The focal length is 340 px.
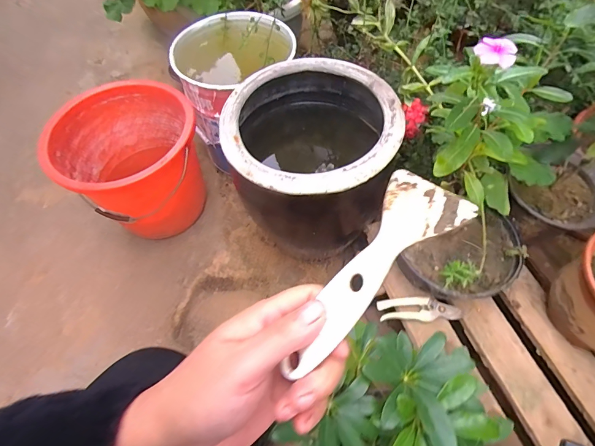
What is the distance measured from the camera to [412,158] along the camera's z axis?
0.823 meters

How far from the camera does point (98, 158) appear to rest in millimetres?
869

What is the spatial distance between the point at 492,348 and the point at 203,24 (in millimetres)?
1005

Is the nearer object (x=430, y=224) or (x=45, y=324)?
(x=430, y=224)

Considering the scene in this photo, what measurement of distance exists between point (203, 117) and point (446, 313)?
0.725 m

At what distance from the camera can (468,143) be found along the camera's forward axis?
0.490m

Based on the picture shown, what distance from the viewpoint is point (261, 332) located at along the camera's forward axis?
19.3 cm

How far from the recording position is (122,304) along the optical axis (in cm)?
84.2

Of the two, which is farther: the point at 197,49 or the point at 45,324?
the point at 197,49

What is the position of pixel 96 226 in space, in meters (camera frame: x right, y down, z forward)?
(-0.546, 0.009, 0.935)

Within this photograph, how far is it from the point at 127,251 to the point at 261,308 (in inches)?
32.40

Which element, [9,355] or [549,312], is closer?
[549,312]

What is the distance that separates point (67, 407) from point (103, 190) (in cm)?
54.0

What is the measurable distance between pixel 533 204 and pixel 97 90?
0.955 meters

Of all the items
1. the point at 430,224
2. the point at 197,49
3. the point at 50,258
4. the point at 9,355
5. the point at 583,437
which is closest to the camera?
the point at 430,224

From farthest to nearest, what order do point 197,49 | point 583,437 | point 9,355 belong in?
point 197,49, point 9,355, point 583,437

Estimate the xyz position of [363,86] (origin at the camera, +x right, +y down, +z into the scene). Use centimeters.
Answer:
(13.1, -27.1, 68.3)

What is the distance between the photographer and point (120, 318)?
0.828 meters

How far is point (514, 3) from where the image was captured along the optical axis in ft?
2.470

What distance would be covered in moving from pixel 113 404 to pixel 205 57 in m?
1.050

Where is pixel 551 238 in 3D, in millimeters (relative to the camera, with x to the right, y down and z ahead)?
(534, 32, 725)

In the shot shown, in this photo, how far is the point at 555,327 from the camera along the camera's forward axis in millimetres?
649

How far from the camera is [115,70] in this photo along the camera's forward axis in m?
1.352
